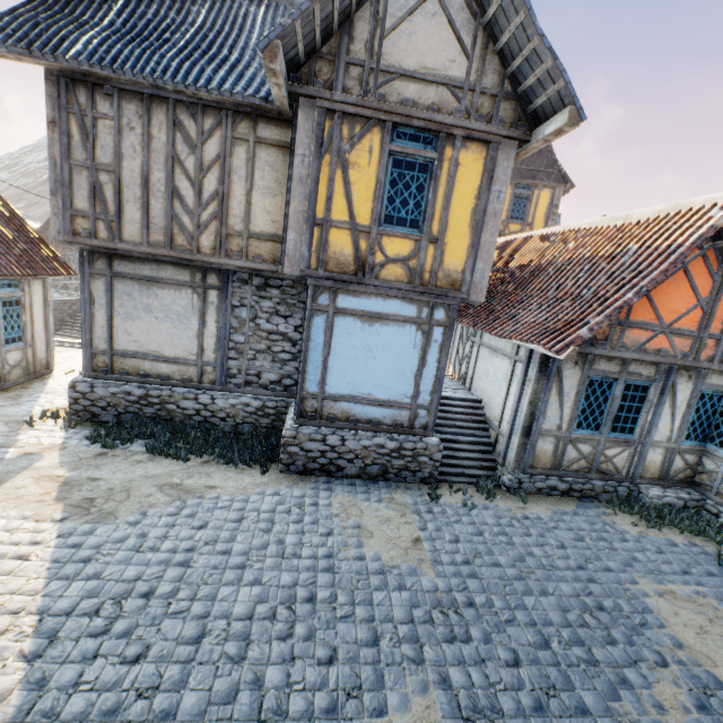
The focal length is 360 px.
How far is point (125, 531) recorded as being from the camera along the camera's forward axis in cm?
537

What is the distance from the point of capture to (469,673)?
13.3ft

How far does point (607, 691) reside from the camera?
408cm

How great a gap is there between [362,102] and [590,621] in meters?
8.75

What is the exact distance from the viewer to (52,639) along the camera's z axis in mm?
3795

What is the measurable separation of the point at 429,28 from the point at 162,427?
9571 millimetres

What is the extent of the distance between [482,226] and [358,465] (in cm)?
541

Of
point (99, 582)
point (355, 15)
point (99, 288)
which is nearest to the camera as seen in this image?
point (99, 582)

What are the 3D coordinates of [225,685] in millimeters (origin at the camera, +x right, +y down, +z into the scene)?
(-1361, 3237, 3615)

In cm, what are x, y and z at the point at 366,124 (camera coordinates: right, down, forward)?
(9, -421, 644)

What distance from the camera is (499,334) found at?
8.25m

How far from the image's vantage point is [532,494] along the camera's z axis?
807 centimetres

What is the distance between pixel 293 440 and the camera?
7.32 meters

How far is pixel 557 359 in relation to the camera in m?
7.52

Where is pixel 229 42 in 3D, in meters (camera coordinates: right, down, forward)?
(-2.69, -6.53, 7.40)

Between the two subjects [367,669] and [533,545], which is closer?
[367,669]

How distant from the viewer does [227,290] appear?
325 inches

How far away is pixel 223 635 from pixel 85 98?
357 inches

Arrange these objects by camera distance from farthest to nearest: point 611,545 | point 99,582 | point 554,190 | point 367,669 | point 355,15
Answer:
point 554,190
point 611,545
point 355,15
point 99,582
point 367,669

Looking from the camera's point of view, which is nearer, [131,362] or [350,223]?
[350,223]

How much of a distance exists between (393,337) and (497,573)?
14.4ft

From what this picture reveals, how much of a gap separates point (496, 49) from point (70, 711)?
33.8 ft

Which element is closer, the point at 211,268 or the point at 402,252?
the point at 402,252
